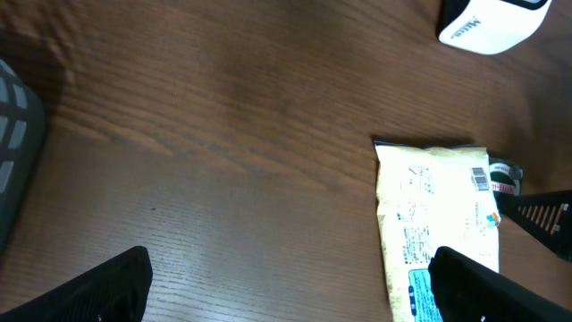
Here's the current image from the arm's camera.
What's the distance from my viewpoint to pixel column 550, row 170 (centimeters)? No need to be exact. 38
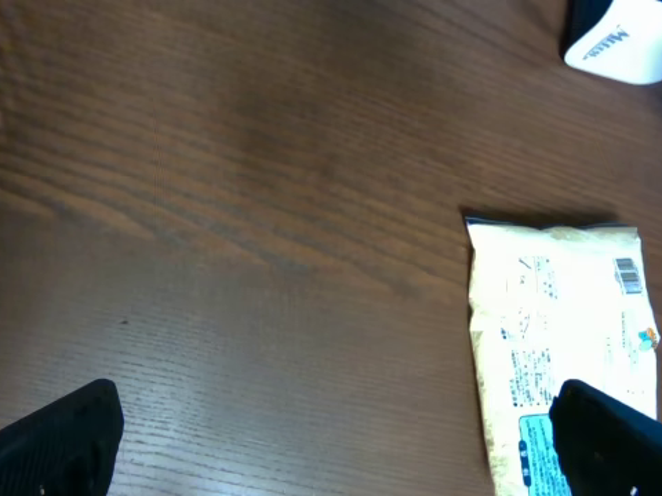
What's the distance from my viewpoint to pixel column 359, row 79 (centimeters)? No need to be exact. 31
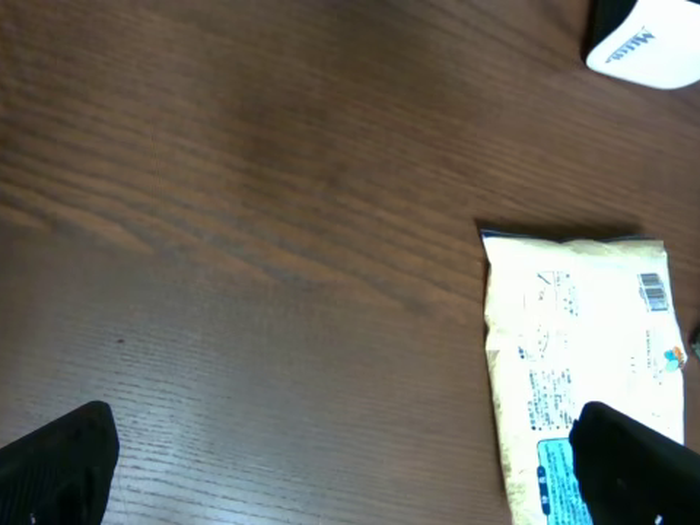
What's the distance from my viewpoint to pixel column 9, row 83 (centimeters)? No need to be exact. 26
